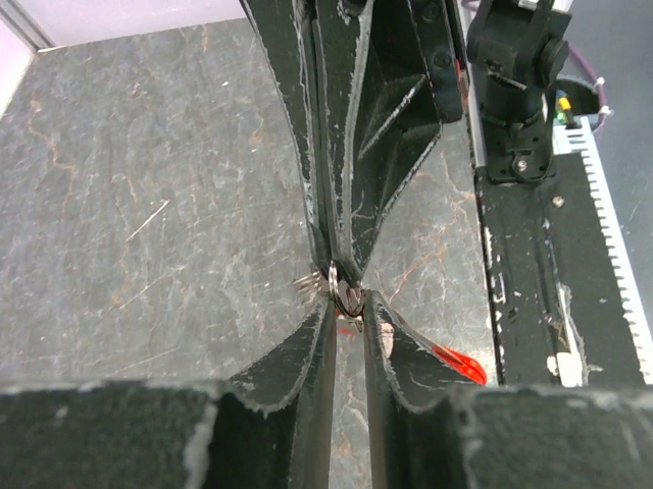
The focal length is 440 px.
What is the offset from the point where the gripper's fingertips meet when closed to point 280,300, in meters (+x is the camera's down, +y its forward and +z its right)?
(0.038, 0.312, -0.055)

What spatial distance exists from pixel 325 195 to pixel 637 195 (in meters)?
0.429

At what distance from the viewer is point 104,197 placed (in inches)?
23.18

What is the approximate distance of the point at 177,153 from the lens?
0.596 m

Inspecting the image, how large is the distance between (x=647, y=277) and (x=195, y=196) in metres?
0.494

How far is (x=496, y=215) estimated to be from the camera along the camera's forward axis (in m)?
0.449

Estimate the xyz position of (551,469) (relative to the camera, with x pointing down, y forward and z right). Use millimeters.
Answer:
(15, 29, 15)

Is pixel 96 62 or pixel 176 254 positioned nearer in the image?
pixel 176 254

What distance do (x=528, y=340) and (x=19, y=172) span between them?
0.693m

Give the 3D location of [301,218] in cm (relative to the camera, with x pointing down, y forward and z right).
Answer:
(-2.9, 50.3, -2.7)

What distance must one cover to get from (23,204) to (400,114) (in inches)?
24.87

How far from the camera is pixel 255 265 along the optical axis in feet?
1.599

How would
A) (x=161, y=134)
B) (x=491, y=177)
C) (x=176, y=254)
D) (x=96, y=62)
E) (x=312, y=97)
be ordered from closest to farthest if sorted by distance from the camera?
(x=312, y=97), (x=491, y=177), (x=176, y=254), (x=161, y=134), (x=96, y=62)

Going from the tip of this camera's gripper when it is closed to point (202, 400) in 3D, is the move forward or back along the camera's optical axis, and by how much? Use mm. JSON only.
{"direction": "back", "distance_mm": 115}

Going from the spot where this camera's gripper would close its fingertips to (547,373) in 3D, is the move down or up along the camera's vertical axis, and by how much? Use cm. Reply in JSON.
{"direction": "down", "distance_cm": 9.3}

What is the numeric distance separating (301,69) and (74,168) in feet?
1.966

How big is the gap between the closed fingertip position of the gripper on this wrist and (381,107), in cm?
6.7

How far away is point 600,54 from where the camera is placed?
51.6 centimetres

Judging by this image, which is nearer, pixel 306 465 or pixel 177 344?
pixel 306 465

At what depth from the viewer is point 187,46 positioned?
0.707 meters

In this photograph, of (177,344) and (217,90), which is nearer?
(177,344)

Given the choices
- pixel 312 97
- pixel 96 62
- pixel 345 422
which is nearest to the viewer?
pixel 312 97

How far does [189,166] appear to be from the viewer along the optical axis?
0.580 metres

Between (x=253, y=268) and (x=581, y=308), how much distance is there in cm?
32.8

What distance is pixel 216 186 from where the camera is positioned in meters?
0.554

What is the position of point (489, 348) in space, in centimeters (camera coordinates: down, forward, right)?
(9.5, 38.9, 14.7)

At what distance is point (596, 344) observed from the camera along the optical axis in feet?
1.206
